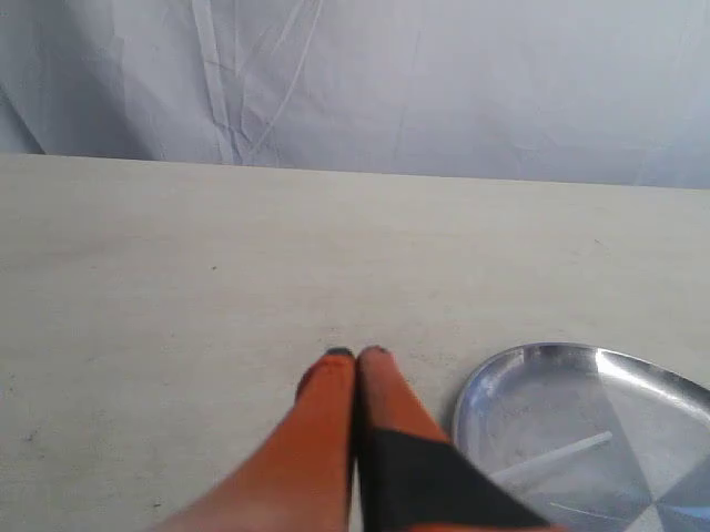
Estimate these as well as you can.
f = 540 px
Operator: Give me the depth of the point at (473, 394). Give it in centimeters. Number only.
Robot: 37.1
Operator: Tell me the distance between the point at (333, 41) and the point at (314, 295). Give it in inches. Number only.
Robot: 16.1
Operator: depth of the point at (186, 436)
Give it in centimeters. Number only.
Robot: 32.3
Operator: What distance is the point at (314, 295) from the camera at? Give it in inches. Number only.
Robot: 18.2
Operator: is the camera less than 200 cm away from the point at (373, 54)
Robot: Yes.
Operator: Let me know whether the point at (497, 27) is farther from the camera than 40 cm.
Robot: Yes.
